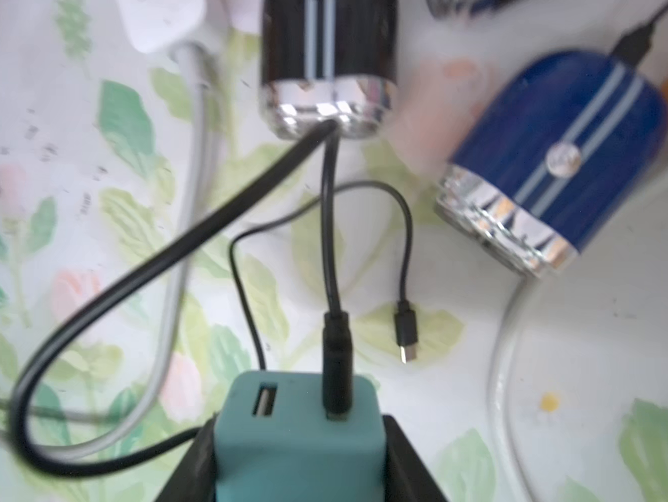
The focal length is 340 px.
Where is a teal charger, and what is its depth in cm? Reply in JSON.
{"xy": [299, 465], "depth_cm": 7.4}
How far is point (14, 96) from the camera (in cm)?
19.9
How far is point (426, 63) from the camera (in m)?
0.147
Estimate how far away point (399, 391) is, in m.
0.166
